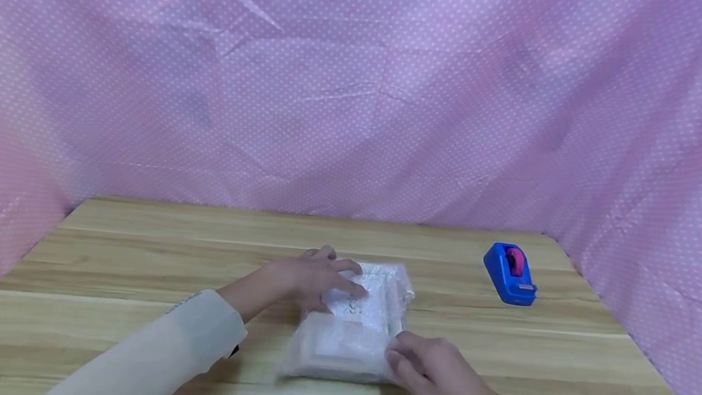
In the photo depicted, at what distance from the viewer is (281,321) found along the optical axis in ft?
1.641

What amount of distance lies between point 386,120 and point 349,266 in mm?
270

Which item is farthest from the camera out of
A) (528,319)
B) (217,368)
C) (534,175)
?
(534,175)

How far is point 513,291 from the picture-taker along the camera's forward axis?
60.9 cm

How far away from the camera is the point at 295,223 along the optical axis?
2.297 ft

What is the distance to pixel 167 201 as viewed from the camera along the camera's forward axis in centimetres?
69.3

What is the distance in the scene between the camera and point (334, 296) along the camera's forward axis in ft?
1.844

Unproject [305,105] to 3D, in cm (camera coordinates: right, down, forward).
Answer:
(-7.6, -17.1, 55.4)

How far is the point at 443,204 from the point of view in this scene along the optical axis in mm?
715

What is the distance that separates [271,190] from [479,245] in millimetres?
453

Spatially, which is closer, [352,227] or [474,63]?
[474,63]

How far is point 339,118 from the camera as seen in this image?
564 mm

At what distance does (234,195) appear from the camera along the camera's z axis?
689mm

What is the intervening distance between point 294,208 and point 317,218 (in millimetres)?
55

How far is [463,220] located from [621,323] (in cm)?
31.1

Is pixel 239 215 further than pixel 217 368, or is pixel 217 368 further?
pixel 239 215

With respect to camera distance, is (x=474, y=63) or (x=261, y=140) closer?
(x=474, y=63)

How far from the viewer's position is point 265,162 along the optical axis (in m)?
0.626

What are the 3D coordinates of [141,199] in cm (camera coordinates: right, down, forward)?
(-43.6, 0.5, 68.6)

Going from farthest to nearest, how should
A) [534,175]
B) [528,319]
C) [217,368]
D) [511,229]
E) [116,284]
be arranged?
[511,229]
[534,175]
[528,319]
[116,284]
[217,368]

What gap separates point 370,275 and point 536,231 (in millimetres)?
428

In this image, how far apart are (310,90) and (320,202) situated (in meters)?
0.258

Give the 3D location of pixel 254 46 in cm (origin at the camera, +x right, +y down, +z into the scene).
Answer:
(-14.4, -25.0, 48.1)
